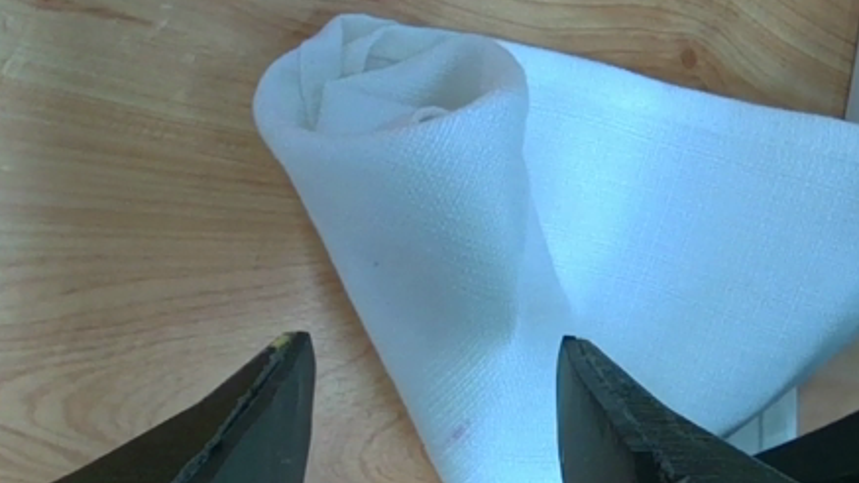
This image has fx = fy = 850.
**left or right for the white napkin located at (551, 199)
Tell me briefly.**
I'd say right.

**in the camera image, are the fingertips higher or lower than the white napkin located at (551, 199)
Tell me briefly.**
In the camera image, the fingertips appear lower than the white napkin located at (551, 199).

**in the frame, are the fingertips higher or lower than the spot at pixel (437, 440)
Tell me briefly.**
In the frame, the fingertips appear higher than the spot at pixel (437, 440).

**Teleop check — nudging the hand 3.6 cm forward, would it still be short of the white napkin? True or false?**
True.

